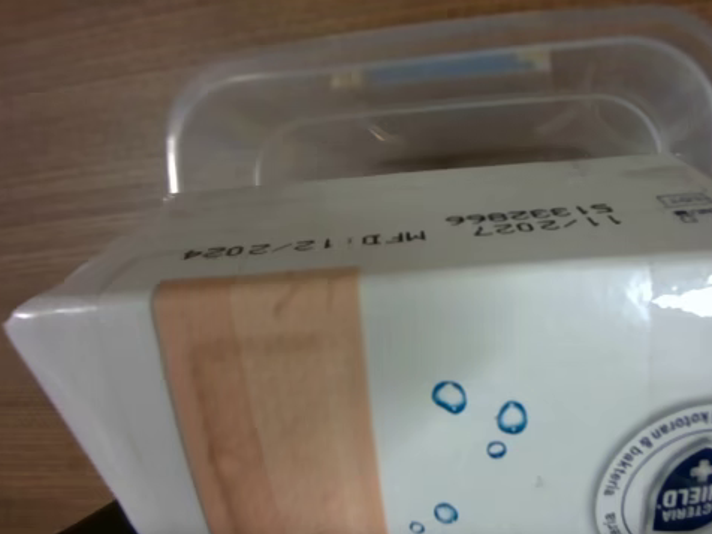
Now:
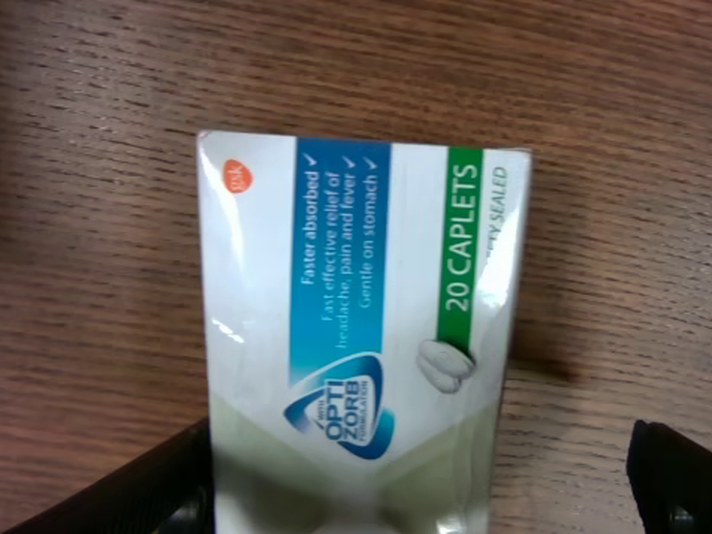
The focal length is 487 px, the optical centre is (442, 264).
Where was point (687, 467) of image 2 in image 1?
on the gripper
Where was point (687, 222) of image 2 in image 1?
out of view
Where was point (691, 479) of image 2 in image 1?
on the gripper
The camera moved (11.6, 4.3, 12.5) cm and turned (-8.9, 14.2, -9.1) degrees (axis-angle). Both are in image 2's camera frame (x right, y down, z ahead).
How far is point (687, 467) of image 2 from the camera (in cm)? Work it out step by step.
Same point in image 1: it moves with the camera, so can't triangulate
Estimated depth ≈ 7.6 cm
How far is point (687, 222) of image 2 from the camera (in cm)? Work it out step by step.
Same point in image 1: out of view, so can't triangulate
Estimated depth ≈ 10.5 cm
